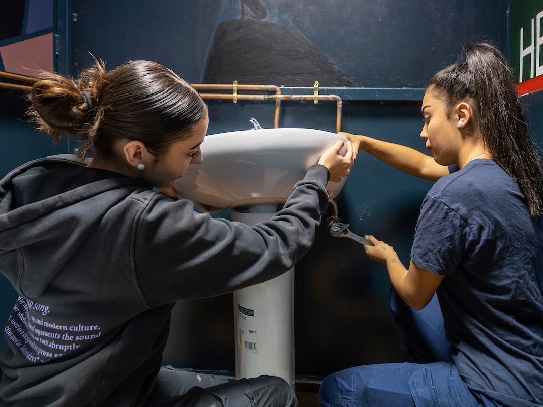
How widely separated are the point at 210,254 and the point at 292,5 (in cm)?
97

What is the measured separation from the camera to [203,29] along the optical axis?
46.1 inches

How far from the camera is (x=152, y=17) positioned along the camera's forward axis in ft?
3.90

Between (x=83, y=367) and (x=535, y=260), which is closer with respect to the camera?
(x=83, y=367)

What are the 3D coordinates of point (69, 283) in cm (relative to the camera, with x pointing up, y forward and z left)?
(-11, 50, 29)

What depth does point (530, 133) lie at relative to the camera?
0.83 meters

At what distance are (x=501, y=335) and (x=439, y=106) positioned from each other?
486 mm

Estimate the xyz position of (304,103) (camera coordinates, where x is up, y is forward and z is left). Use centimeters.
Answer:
(33, 115, -11)

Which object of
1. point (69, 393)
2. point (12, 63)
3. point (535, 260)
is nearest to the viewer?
point (69, 393)

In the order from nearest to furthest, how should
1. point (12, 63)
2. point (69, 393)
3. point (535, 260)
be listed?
1. point (69, 393)
2. point (535, 260)
3. point (12, 63)

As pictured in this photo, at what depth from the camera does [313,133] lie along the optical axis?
70 cm

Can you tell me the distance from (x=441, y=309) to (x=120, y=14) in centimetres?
134

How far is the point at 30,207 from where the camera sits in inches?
18.2

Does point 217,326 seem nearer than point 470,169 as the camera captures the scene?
No

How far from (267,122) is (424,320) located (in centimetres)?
76

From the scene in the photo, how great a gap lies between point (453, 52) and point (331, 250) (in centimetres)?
75

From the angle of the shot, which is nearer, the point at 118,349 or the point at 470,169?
the point at 118,349

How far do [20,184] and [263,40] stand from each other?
88cm

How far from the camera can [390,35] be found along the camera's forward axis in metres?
1.13

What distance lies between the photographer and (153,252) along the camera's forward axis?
50 centimetres

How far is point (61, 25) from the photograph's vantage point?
1.19 m

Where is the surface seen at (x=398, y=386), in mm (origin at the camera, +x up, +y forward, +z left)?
(-369, 696, -257)

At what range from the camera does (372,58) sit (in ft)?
3.72
